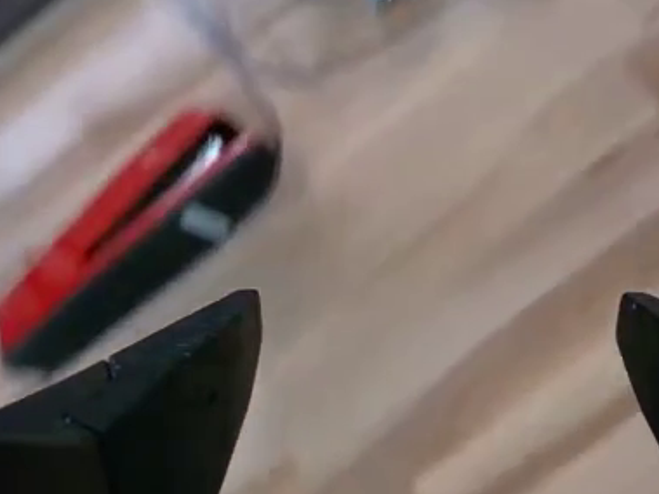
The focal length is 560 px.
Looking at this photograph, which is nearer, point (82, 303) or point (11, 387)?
point (82, 303)

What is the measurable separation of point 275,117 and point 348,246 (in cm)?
8.9

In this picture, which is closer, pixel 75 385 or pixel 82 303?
pixel 75 385

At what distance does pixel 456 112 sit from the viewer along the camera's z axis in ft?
1.061

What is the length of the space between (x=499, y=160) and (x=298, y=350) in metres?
0.165

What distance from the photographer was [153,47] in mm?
350

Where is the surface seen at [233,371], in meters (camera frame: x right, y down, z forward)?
(-0.015, 0.020, 0.094)

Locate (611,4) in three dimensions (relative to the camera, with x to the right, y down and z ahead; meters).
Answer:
(0.164, -0.141, 0.306)

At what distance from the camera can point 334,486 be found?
0.344 metres

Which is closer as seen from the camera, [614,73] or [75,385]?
[75,385]

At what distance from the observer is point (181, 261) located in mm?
314

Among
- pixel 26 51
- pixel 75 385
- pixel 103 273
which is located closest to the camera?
pixel 75 385

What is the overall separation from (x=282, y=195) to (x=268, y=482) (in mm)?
174

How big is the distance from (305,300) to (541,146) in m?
0.166

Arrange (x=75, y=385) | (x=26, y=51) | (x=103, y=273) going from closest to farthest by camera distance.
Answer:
(x=75, y=385), (x=103, y=273), (x=26, y=51)

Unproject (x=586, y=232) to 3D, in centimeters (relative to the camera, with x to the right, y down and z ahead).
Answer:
(15.0, -0.9, 31.4)

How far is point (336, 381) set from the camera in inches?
13.44

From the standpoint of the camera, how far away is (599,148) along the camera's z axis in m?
0.311

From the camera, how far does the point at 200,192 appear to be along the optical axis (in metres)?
0.295

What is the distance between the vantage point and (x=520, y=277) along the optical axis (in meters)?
0.321

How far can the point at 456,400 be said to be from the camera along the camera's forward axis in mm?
330

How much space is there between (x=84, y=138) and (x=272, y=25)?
135 mm

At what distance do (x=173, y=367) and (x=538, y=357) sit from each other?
289mm
